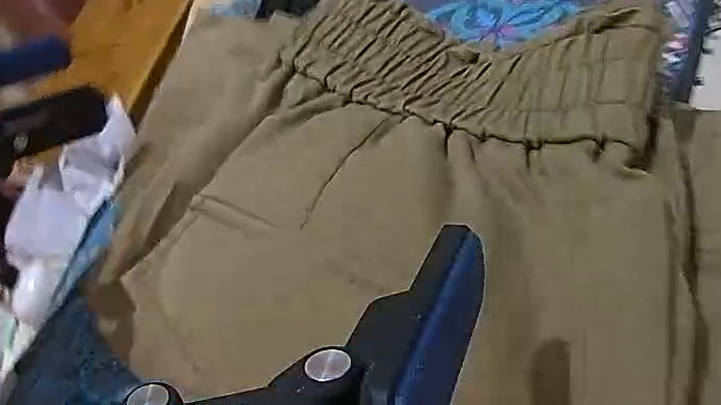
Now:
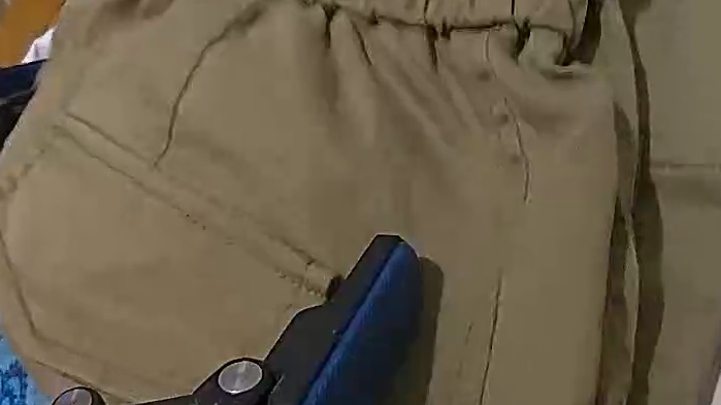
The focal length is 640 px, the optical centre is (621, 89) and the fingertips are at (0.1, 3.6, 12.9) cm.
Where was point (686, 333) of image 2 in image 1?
out of view
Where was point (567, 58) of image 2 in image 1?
[633, 163]
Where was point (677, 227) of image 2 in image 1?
[716, 292]
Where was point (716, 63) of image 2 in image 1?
out of view
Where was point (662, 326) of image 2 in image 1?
[709, 357]
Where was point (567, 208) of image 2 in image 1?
[633, 271]
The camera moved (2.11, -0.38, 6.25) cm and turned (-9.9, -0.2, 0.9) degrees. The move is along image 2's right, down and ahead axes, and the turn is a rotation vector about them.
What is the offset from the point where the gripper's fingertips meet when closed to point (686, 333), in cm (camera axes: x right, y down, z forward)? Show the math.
In image 1: out of view, so can't triangulate
Depth by eye ≈ 12.4 cm
Right of the camera ≈ 1.3 cm
Down from the camera ≈ 5.0 cm
Offset = (right, down, depth) - fingertips = (1.3, 5.0, 12.4) - (0.1, 3.6, 12.9) = (1.2, 1.4, -0.5) cm
Between the fingers? maybe
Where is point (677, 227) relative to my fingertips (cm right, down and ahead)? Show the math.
In image 1: (716, 292)
Lens distortion: too large to triangulate
Depth by eye ≈ 13.4 cm
Right of the camera = (x - centre x) * depth / focal length = (677 - 621) * 13.4 / 640 = 1.2 cm
Down from the camera = (y - centre y) * depth / focal length = (227 - 89) * 13.4 / 640 = 2.9 cm
Offset = (right, down, depth) - fingertips = (1.2, 2.9, 13.4) - (0.1, 3.6, 12.9) = (1.1, -0.7, 0.5) cm
Between the fingers? maybe
